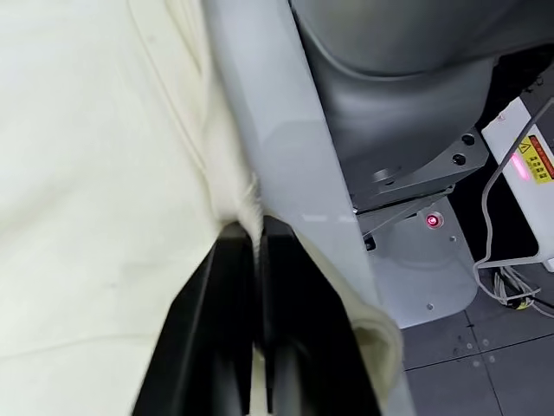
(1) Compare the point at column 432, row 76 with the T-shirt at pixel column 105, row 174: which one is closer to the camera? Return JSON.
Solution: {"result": "T-shirt at pixel column 105, row 174"}
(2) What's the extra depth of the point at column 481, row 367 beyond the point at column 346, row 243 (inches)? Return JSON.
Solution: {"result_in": 25.1}
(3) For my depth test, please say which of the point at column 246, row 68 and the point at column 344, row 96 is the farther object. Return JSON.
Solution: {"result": "point at column 344, row 96"}
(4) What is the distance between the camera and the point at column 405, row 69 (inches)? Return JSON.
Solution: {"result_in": 4.8}
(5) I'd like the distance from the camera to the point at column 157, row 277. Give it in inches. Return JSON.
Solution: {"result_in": 3.8}
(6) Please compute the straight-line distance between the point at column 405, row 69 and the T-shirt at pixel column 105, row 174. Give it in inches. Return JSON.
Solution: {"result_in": 5.6}
